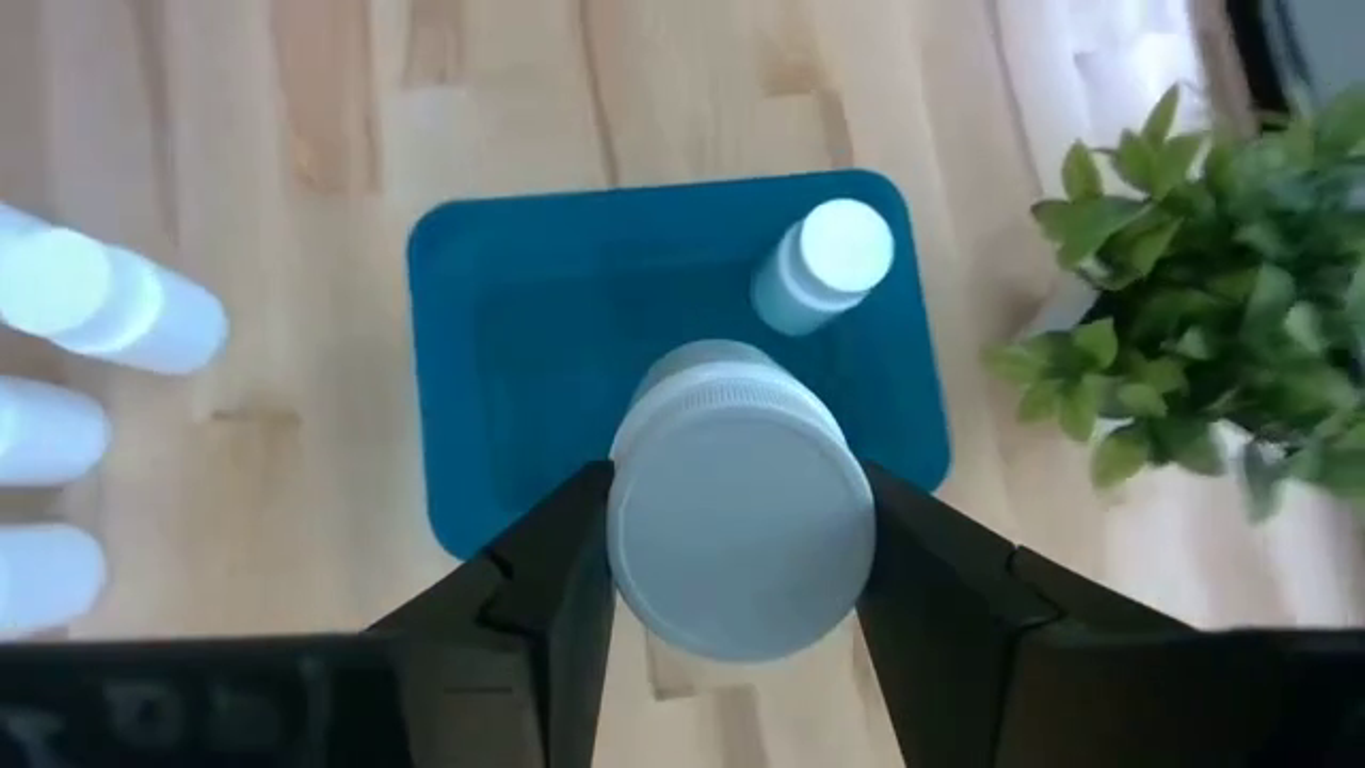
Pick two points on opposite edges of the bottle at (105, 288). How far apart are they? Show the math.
True span ≈ 3.9 cm
Opposite edges: (83, 353), (121, 247)
Apparent span = sqrt((121 - 83)^2 + (353 - 247)^2) = 113 px
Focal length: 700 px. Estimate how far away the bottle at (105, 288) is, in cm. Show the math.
Distance from the camera = focal length * true span / apparent span = 700 * 3.9 / 113 = 24.2 cm
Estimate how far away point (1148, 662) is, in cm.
4.5
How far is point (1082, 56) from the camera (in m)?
0.372
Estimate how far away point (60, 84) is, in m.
0.302
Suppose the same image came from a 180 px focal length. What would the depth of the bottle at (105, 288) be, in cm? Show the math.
Distance from the camera = focal length * true span / apparent span = 180 * 3.9 / 113 = 6.2 cm
